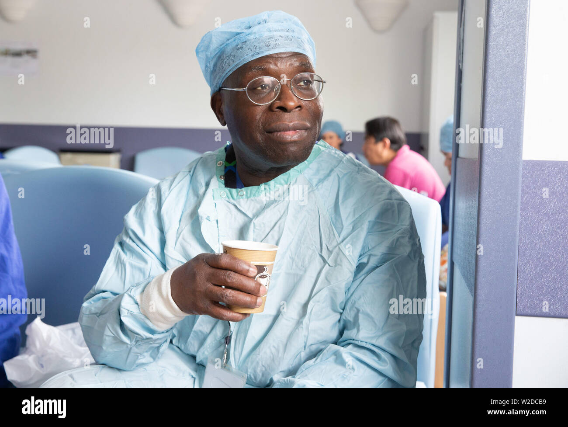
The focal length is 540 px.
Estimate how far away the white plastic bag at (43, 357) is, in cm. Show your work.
Edge pixels: (4, 366), (82, 332)
Physical span ≈ 23.1 cm
Span in the image = √((82 − 4)² + (366 − 332)²) = 85 px
Distance from the camera = focal length × physical span ÷ span in the image = 540 × 23.1 ÷ 85 = 146.8 cm
